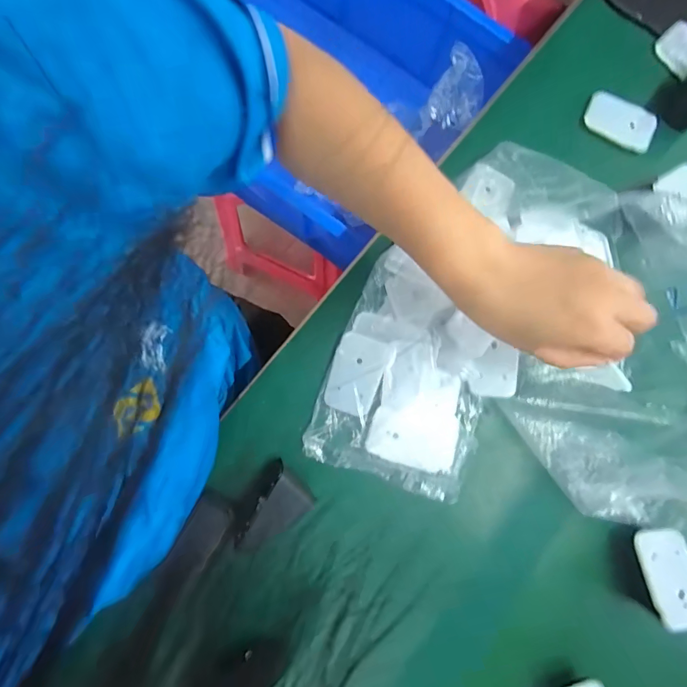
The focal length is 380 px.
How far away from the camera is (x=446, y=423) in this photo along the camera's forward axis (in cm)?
33.9

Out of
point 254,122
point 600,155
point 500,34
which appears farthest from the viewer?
point 500,34

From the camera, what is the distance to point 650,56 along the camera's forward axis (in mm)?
407

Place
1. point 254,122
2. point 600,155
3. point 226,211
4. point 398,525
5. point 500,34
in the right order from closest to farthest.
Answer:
1. point 254,122
2. point 398,525
3. point 600,155
4. point 500,34
5. point 226,211

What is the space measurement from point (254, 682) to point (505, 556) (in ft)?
0.730

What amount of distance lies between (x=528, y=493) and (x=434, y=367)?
0.136m

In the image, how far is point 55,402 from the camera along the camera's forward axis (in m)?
0.162

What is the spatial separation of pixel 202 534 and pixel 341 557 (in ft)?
0.380

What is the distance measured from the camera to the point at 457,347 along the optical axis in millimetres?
343

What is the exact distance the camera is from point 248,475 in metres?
0.323

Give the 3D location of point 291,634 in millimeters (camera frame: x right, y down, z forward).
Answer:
(-41, 230, 301)

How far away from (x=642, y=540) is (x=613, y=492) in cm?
4.7

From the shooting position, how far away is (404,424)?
33.3 centimetres

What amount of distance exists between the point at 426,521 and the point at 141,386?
0.844 feet

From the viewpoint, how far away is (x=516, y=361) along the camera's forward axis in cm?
34.6

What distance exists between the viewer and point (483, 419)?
348 millimetres

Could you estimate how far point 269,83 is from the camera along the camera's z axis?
0.701ft

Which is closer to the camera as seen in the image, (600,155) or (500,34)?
(600,155)

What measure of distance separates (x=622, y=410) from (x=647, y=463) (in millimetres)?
47

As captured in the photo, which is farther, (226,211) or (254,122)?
(226,211)

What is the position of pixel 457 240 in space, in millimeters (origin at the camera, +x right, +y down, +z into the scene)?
(69, -62, 231)

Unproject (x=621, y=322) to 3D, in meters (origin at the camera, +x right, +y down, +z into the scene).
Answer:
(0.166, -0.013, 0.228)
